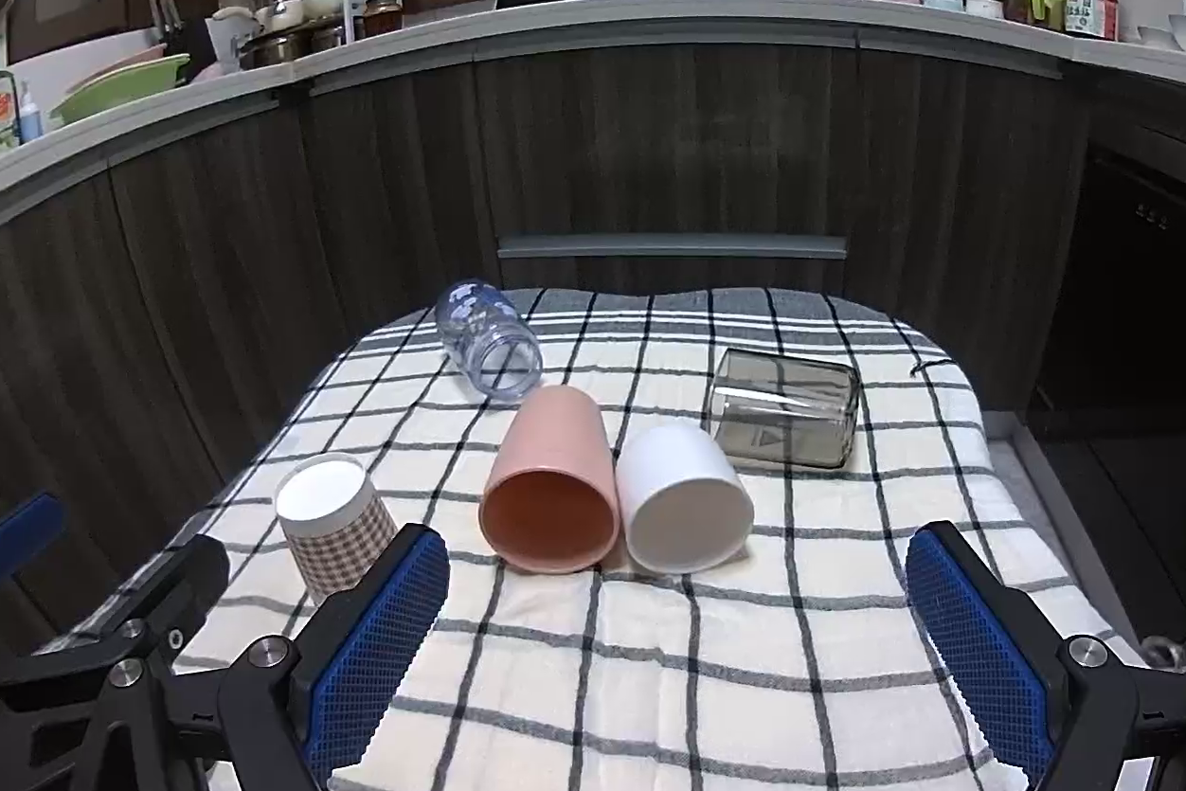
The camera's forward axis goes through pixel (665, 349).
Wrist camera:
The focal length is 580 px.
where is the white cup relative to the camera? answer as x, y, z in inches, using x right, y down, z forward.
(0.1, 2.6, 10.9)
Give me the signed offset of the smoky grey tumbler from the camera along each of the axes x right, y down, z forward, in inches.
(2.7, 1.1, 14.1)
